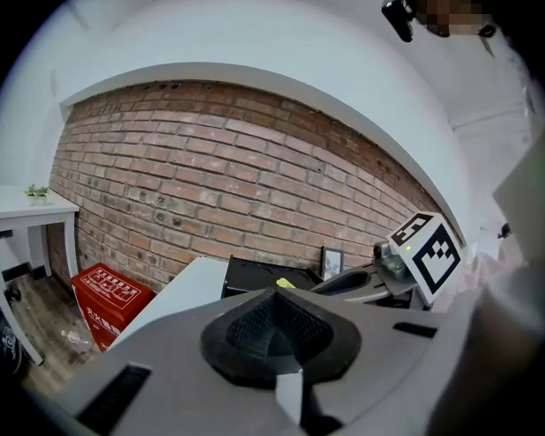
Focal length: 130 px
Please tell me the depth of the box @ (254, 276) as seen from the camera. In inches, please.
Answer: 11.1 in
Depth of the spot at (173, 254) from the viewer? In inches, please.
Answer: 16.8 in
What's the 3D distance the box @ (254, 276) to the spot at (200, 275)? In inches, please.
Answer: 7.0 in
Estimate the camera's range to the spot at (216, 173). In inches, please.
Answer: 17.5 in
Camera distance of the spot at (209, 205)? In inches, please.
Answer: 17.5 in
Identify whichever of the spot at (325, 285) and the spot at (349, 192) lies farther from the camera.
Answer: the spot at (349, 192)
